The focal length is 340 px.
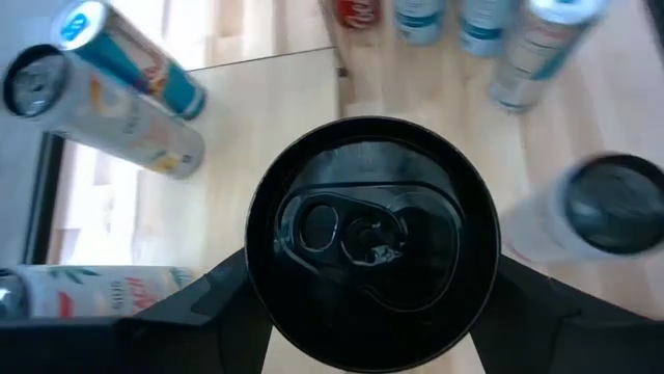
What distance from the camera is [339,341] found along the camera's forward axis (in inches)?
2.91

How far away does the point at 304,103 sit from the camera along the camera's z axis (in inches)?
13.84

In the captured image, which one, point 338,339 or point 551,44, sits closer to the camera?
point 338,339

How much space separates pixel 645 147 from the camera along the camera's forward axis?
313mm

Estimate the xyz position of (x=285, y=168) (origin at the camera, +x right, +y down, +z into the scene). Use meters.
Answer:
(-0.012, -0.005, 0.079)

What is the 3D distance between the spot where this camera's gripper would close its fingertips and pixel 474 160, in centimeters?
27.5

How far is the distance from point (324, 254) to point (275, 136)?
0.290 metres

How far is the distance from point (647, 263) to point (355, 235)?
0.351 meters

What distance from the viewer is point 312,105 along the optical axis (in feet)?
1.145

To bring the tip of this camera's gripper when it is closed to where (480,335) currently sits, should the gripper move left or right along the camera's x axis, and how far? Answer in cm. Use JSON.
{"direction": "right", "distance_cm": 2.7}

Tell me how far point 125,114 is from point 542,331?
11.63 inches

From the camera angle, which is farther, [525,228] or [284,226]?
[525,228]

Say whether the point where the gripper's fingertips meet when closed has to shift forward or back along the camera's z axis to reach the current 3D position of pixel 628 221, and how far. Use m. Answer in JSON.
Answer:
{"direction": "forward", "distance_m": 0.061}

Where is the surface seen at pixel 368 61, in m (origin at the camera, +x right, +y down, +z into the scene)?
(0.040, -0.152, 0.397)

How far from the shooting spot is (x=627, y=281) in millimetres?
292

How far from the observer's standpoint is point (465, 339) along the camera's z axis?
0.310m

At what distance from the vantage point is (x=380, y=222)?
75 millimetres

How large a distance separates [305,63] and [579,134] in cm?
28.7

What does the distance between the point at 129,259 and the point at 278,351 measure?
233 millimetres

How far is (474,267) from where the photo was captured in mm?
73

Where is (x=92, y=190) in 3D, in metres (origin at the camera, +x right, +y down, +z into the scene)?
(-0.320, 0.001, 0.441)

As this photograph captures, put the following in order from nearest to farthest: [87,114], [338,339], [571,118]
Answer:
[338,339] < [87,114] < [571,118]

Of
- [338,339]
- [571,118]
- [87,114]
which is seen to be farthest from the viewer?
[571,118]

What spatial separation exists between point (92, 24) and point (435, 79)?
32.1 cm

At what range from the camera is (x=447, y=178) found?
7.5 cm

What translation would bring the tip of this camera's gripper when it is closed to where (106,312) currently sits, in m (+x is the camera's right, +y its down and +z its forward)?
(-0.164, 0.063, 0.114)

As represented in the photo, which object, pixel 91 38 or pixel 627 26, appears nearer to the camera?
pixel 91 38
